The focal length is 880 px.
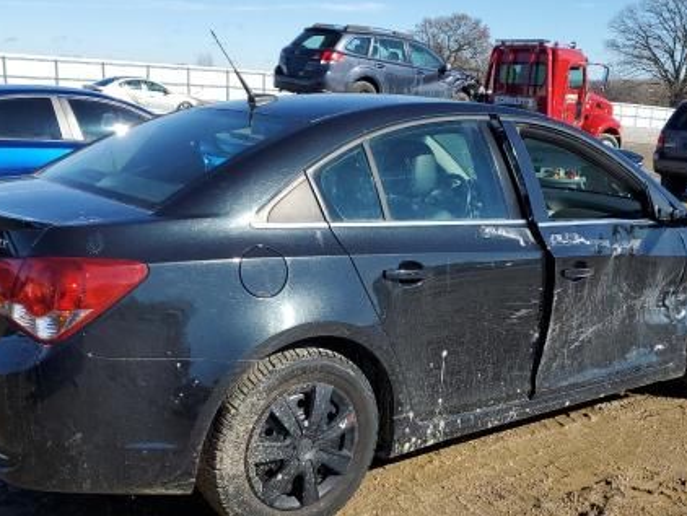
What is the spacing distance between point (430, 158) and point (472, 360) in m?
0.85

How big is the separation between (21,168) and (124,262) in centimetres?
487

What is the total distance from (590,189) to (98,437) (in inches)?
112

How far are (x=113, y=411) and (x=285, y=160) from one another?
1.10m

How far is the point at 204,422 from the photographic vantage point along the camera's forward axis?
9.52ft

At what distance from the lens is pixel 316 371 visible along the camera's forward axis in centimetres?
312

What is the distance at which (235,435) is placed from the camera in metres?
2.97

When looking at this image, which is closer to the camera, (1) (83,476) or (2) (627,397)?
(1) (83,476)

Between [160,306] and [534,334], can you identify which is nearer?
[160,306]

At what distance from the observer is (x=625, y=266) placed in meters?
4.12

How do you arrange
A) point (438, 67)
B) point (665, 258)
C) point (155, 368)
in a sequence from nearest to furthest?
1. point (155, 368)
2. point (665, 258)
3. point (438, 67)

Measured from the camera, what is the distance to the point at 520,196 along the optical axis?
3.84 metres

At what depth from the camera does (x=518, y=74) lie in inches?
763

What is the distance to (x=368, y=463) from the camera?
11.0 ft

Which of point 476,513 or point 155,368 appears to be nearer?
point 155,368

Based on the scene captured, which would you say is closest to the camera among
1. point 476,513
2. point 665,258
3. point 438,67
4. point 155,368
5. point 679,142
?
point 155,368

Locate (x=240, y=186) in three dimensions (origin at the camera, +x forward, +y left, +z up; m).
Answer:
(3.12, 0.36, 0.25)

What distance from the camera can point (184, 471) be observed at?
2.92 metres

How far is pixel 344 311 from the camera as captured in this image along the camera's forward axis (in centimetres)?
315

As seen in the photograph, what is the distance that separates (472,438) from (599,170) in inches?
57.3

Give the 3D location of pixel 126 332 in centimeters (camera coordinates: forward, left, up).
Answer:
(276, 68, -24)

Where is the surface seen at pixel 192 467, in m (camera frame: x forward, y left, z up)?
(2.93, 0.51, -0.71)

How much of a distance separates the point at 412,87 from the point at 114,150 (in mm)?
15450
